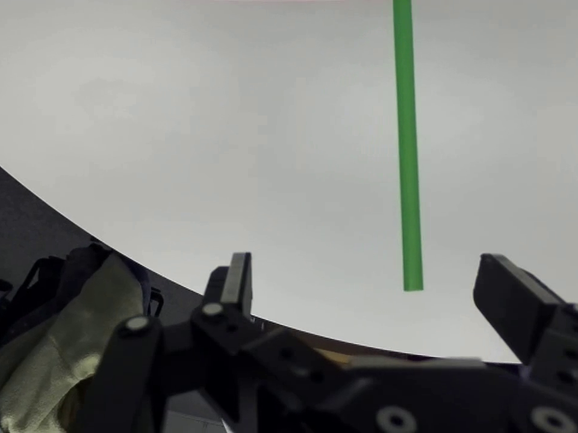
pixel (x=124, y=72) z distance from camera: 38.5 centimetres.
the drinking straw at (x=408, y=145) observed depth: 17.0 centimetres.
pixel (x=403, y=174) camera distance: 17.0 centimetres.
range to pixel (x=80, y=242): 242.1 centimetres.
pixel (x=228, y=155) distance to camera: 44.7 centimetres.
